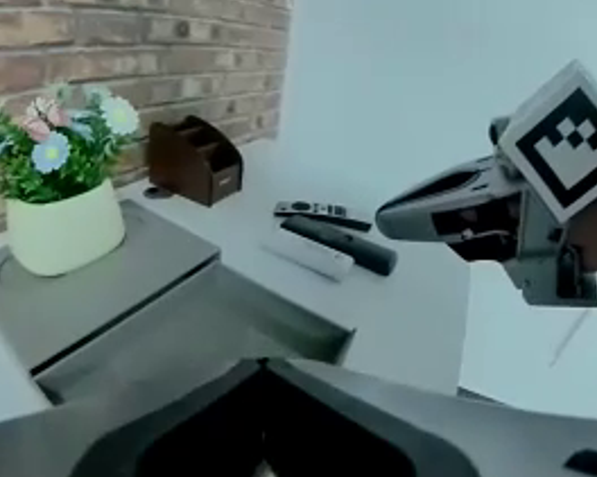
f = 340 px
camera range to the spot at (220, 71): 27.8 inches
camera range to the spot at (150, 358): 11.7 inches
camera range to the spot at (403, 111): 34.9 inches
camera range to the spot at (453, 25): 29.0 inches
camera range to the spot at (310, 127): 39.9 inches
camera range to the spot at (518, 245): 8.3 inches
